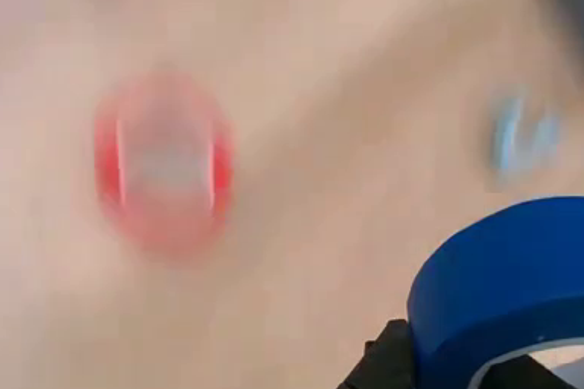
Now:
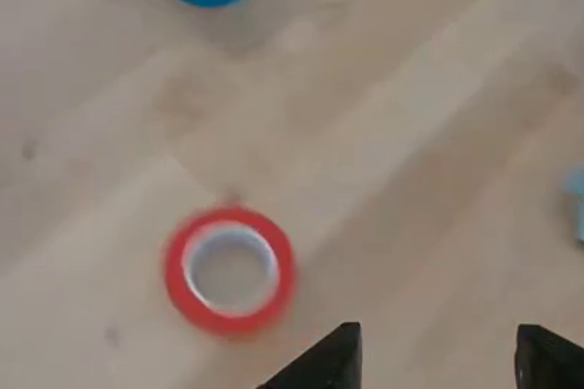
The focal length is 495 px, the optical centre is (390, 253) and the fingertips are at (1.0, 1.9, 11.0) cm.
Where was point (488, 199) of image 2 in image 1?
[417, 122]
